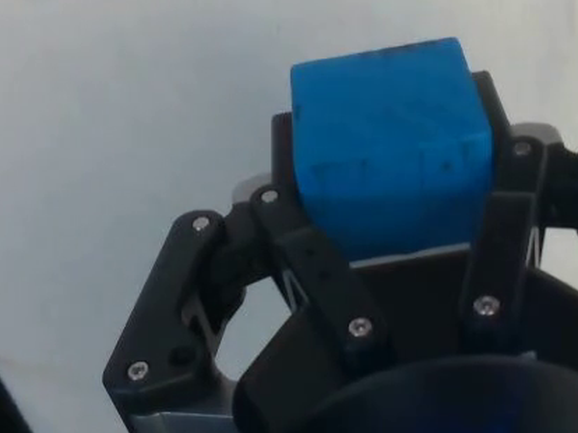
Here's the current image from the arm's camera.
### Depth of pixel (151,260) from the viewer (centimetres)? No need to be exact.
54 centimetres

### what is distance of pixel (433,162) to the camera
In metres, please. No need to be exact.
0.18 metres

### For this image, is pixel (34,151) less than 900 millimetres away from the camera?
Yes

